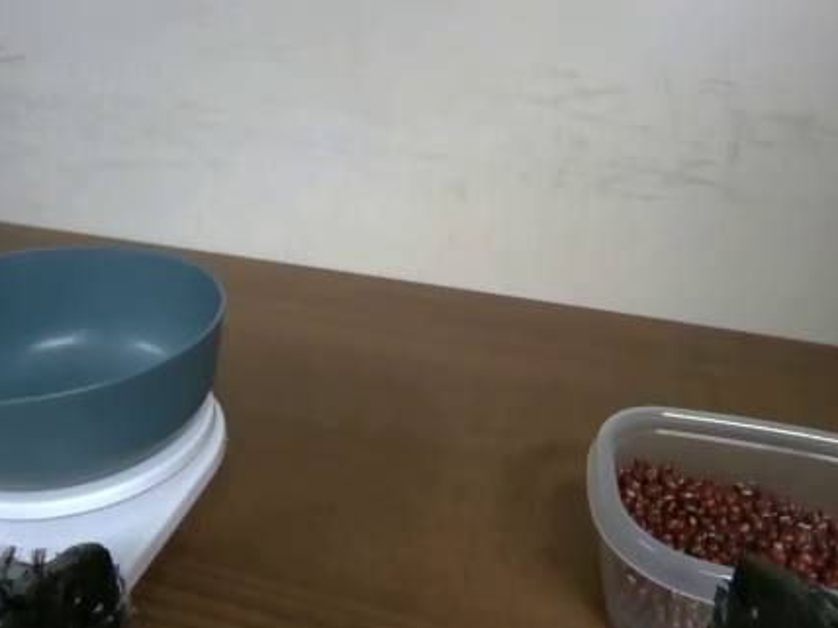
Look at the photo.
Which half of the photo could you skip when looking for the dark red beans near (746,529), left or right?
A. left
B. right
A
If someone blew on the teal bowl near (22,353) from the side facing the middle of the photo, which way would it drift in the image, left or right?
A. right
B. left
B
If only the right half of the picture were kept, would the dark red beans near (746,529) be cropped out?
A. yes
B. no
B
